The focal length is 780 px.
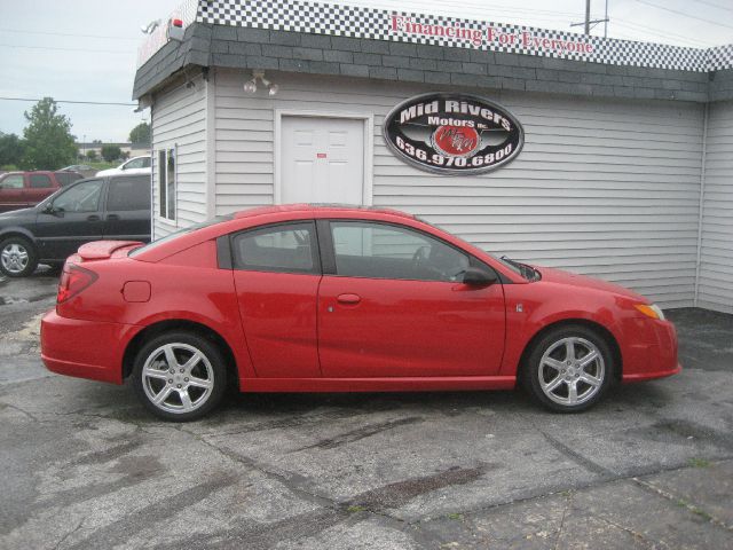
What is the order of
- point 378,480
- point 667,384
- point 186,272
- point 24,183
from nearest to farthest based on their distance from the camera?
point 378,480, point 186,272, point 667,384, point 24,183

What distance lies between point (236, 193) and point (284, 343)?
3.15 meters

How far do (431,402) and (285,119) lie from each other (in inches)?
147

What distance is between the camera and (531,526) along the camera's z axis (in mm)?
3906

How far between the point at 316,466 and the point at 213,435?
89 centimetres

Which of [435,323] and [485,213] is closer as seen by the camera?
[435,323]

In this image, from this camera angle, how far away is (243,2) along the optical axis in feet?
25.2

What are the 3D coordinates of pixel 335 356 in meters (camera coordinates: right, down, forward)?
(-0.22, 0.57, 5.41)

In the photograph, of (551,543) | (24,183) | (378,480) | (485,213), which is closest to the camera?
(551,543)

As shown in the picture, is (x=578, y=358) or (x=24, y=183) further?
(x=24, y=183)

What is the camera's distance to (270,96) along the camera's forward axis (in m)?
8.09

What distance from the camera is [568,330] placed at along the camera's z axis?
18.4 feet

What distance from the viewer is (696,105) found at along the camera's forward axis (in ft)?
33.4

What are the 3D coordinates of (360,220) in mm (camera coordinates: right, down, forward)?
(-45, -390, 5586)

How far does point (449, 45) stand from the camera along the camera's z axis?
8531 millimetres

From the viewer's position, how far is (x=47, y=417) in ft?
18.3

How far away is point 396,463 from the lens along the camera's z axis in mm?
4727

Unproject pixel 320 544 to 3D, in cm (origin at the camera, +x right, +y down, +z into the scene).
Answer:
(-22, 128, 371)

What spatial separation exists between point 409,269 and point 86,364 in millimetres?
2325

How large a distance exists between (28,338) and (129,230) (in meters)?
4.96

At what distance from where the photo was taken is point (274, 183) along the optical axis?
8.19 meters

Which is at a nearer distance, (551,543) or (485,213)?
(551,543)

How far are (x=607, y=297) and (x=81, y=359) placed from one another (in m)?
3.76
